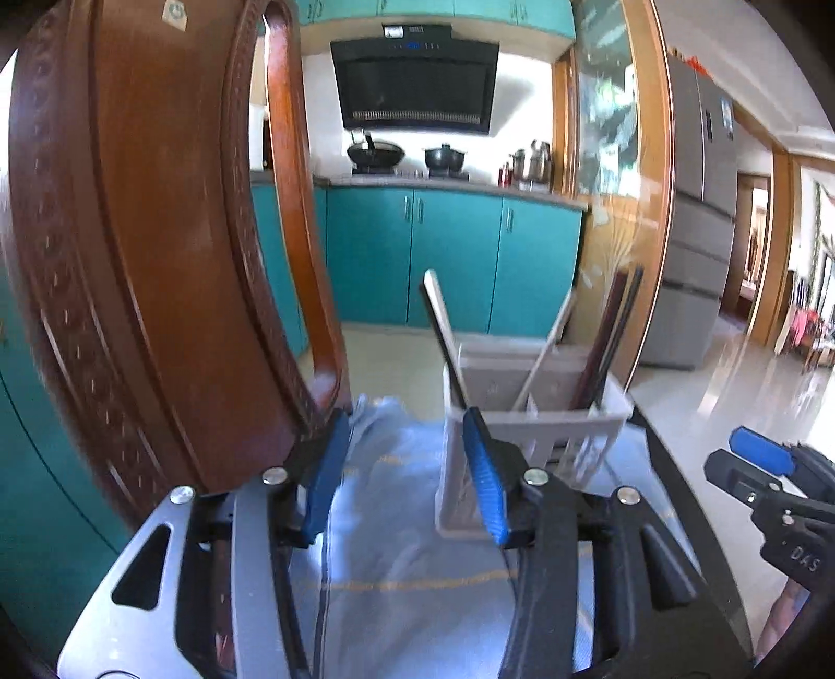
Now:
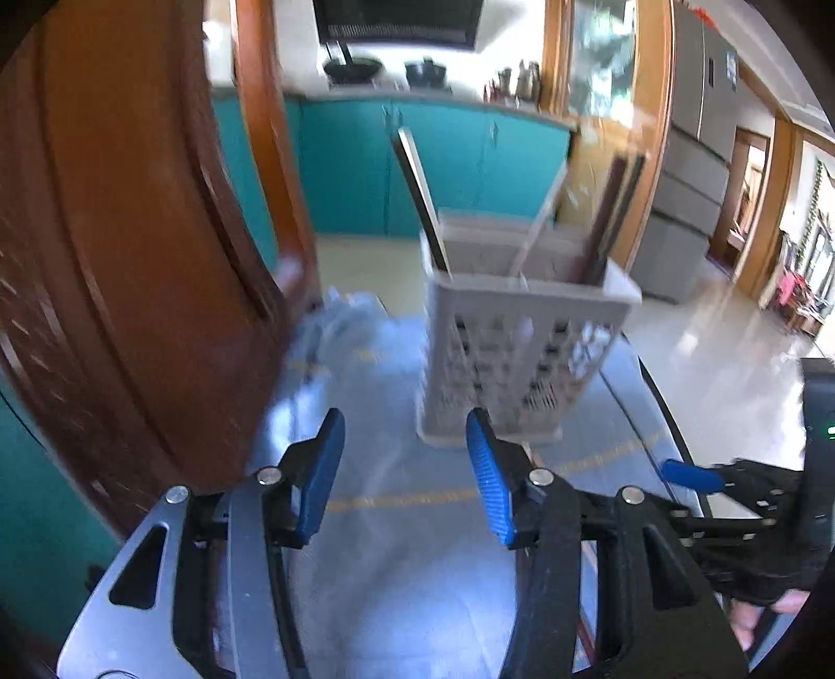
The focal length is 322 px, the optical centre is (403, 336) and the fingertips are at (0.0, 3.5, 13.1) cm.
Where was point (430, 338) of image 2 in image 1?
[448, 457]
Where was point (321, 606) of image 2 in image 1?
[343, 667]
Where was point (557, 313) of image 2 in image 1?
[557, 435]
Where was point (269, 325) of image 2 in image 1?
[306, 432]
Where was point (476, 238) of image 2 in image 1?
[489, 366]
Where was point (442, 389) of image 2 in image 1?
[459, 494]
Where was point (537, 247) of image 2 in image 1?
[543, 370]
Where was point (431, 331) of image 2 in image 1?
[449, 452]
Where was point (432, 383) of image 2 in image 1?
[450, 490]
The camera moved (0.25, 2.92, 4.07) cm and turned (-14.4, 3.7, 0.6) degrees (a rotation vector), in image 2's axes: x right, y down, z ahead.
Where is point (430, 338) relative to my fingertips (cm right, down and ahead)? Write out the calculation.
In image 1: (448, 457)
Lens distortion: too large to triangulate
Depth ≈ 19.9 cm
Right of the camera = (x - centre x) × depth / focal length = (430 - 403) × 19.9 / 322 = 1.7 cm
Down from the camera = (y - centre y) × depth / focal length = (338 - 336) × 19.9 / 322 = 0.1 cm
Offset = (right, down, depth) - fingertips = (1.7, 0.1, 19.9) - (0.0, 3.5, 13.1) = (1.7, -3.4, 6.8) cm
Is that point where the fingertips would close? no
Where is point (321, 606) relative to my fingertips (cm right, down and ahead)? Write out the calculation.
In image 1: (343, 667)
Lens distortion: too large to triangulate
Depth ≈ 14.8 cm
Right of the camera ≈ -5.3 cm
Down from the camera ≈ 17.5 cm
Offset = (right, down, depth) - fingertips = (-5.3, 17.5, 14.8) - (0.0, 3.5, 13.1) = (-5.3, 14.0, 1.7) cm
Is that point where the fingertips would close? no
